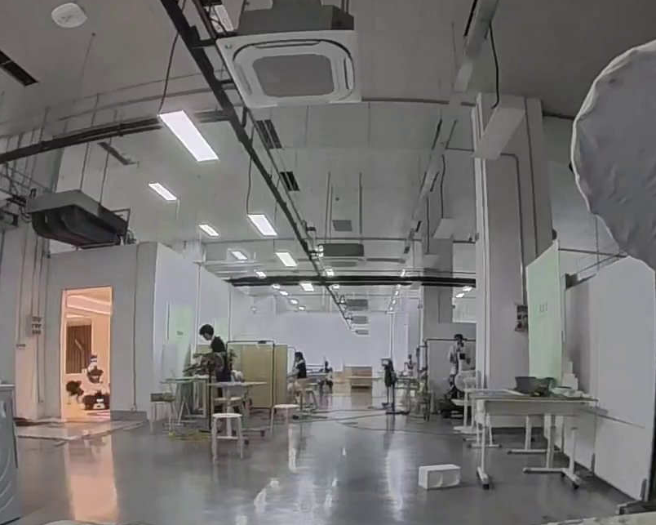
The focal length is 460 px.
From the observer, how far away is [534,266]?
471.3 centimetres

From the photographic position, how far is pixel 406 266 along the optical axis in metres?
8.692

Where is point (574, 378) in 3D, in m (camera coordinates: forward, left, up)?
(3.606, -2.167, -0.924)

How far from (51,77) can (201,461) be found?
594.4cm

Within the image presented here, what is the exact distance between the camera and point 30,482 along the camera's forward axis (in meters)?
3.236

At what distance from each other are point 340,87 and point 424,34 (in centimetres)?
264.2

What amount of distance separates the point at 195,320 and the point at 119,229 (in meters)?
2.166

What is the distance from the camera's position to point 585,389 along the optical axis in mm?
3569

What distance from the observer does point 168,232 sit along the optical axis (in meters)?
8.483

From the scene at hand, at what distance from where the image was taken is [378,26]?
568.5cm

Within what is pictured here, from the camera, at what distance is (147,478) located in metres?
3.622

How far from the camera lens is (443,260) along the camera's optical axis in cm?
829.0

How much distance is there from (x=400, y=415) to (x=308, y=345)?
208.3 cm

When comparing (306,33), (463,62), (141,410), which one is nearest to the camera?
(306,33)

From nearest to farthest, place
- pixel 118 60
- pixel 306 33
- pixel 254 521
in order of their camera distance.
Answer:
pixel 254 521 < pixel 306 33 < pixel 118 60

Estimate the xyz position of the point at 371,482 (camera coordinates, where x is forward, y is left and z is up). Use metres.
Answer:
(3.566, -0.354, -1.824)

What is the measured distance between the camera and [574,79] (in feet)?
19.573

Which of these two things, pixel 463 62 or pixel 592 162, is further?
pixel 463 62

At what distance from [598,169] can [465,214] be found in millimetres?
6687

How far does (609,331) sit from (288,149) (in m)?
6.533

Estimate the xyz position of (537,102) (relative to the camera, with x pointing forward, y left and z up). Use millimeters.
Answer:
(6693, -3126, 2680)

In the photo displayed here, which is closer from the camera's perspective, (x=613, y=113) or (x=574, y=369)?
(x=613, y=113)

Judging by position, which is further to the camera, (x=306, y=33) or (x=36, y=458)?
(x=36, y=458)
